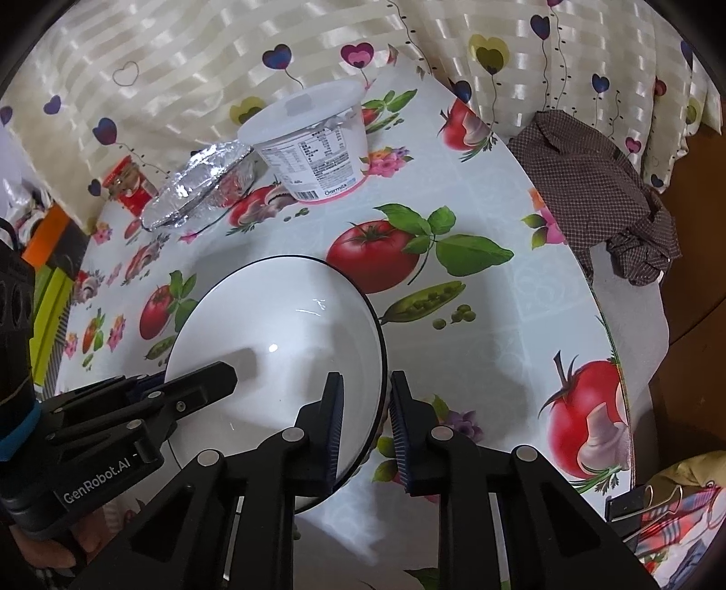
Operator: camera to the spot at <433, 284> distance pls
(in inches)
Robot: 6.8 in
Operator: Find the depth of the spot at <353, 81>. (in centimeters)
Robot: 18.9 cm
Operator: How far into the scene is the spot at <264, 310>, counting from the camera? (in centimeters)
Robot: 14.2 cm
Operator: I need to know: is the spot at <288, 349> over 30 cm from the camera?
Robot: No
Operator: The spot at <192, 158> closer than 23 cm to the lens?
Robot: No
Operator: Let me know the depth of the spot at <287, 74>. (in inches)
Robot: 12.4 in
